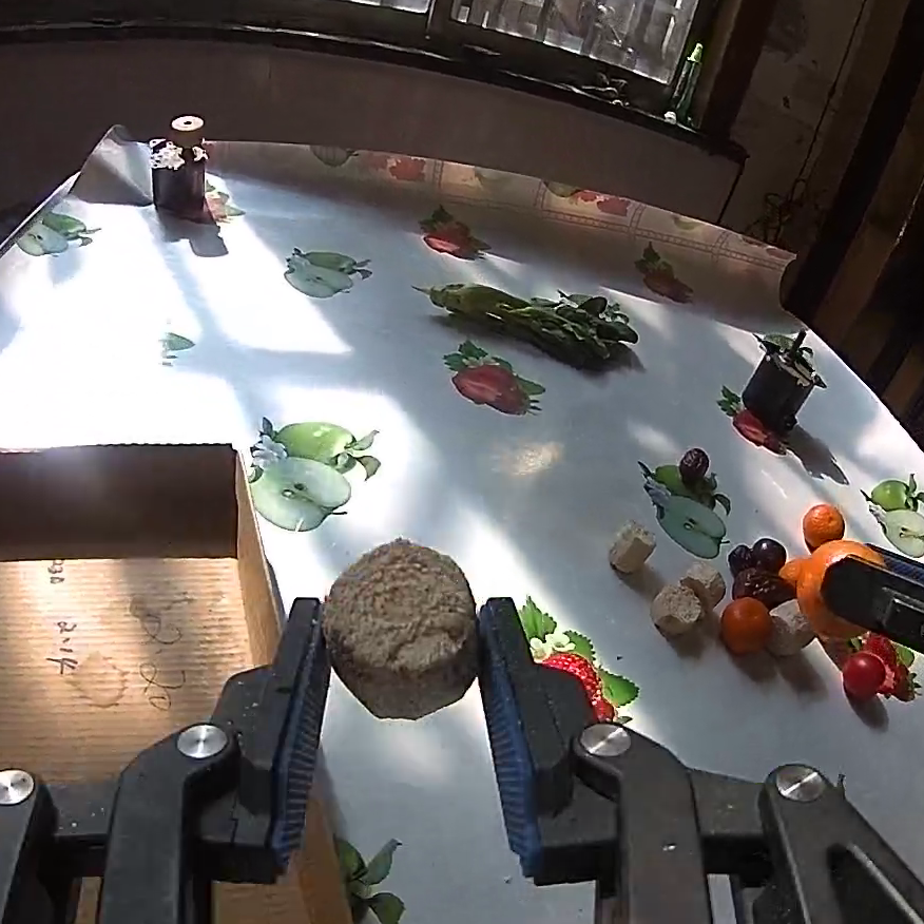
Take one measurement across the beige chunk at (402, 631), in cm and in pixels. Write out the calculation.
True span ≈ 3.2 cm
Opposite edges: (370, 551), (434, 710)
Apparent span = √((434 - 370)² + (710 - 551)²) = 171 px
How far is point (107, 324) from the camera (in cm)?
44.2
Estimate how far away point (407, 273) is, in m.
0.591
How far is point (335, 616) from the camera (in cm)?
11.2
